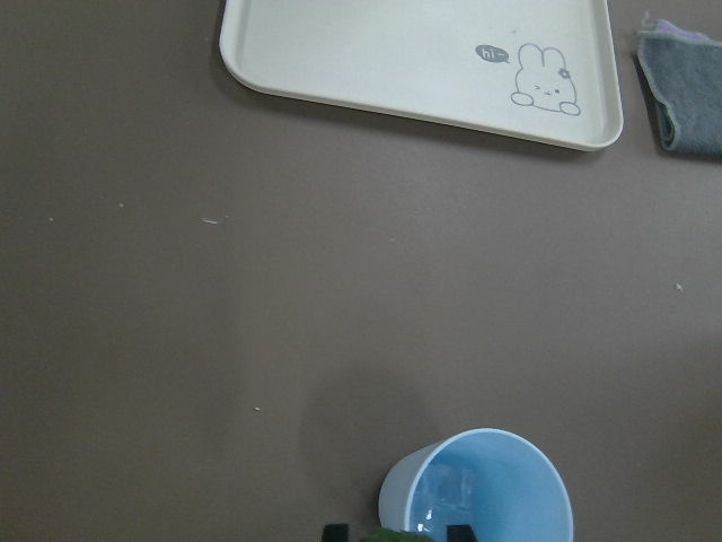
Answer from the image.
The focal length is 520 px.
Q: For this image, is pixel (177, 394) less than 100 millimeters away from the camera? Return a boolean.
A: False
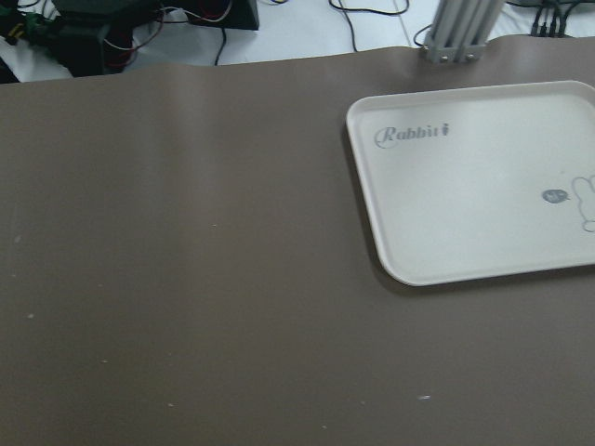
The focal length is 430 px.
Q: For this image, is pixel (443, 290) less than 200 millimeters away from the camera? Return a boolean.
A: False
